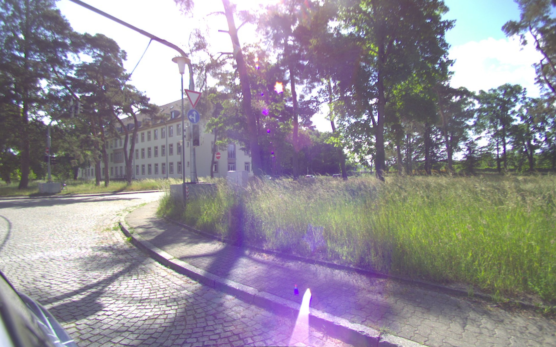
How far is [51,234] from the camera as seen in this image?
24.7ft

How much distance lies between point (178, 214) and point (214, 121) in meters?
18.6

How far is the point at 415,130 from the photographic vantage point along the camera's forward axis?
153 ft

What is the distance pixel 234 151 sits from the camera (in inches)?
2276

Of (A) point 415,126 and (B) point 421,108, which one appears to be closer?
(B) point 421,108

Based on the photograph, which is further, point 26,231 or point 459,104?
point 459,104

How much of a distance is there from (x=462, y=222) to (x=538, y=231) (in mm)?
817

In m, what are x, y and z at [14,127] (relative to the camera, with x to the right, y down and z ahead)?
(-25.00, -4.24, 27.85)

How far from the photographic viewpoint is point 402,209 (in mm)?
4327

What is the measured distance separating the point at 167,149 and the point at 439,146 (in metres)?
70.1

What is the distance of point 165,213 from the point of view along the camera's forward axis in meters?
10.2

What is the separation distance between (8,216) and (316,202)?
1253cm

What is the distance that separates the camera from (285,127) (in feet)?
90.0

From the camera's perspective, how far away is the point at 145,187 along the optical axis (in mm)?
31329

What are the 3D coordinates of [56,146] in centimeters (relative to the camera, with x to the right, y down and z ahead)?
(-2565, -296, 3418)

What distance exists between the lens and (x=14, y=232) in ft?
25.6

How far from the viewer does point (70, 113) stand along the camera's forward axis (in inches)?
904

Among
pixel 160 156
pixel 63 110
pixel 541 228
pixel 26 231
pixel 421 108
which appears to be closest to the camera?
pixel 541 228

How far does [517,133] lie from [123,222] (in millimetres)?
98936

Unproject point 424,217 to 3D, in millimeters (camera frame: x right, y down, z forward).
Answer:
(2224, 649, 4246)

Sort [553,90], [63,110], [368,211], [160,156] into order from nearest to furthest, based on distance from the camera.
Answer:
1. [368,211]
2. [63,110]
3. [553,90]
4. [160,156]

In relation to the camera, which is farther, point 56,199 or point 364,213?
point 56,199

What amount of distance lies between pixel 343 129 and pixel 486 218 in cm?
1710
